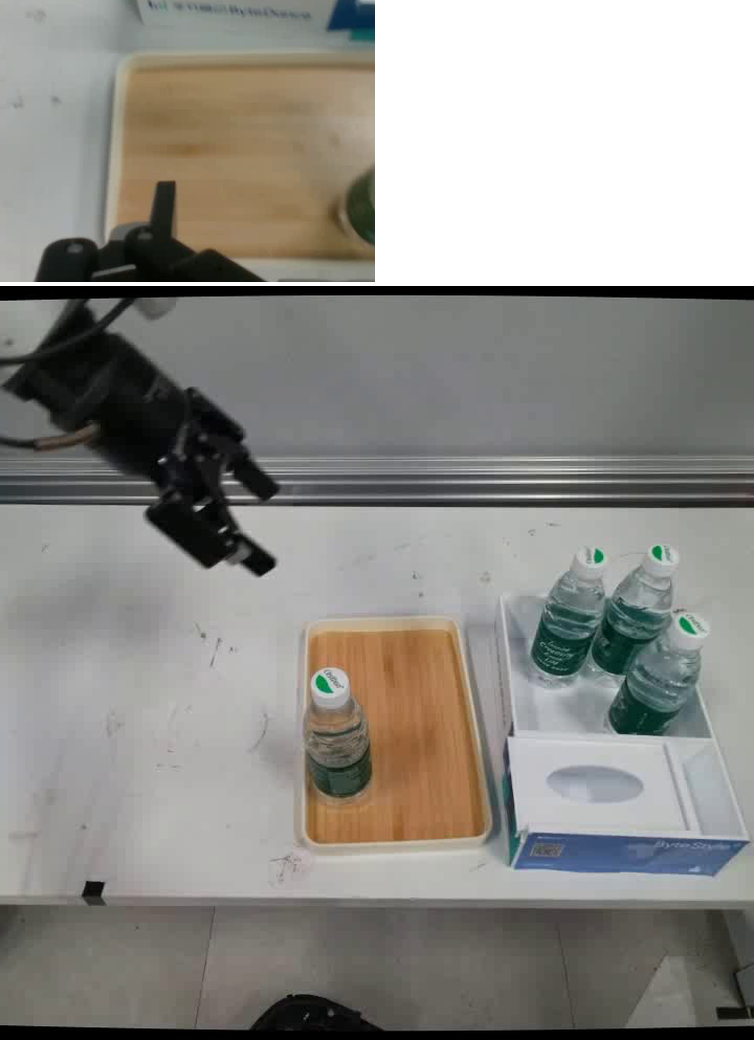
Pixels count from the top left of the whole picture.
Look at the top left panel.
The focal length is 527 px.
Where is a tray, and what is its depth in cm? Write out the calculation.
Position in the image: (254, 146)
Edge pixels: (277, 257), (280, 54)
Size in pixels = √((280 − 277)² + (257 − 54)²) = 203 px
True size ≈ 18.8 cm
Distance = focal length × true size ÷ size in pixels = 527 × 18.8 ÷ 203 = 48.8 cm
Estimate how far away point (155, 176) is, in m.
0.476
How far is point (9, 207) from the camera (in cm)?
47.3
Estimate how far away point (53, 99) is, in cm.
50.8
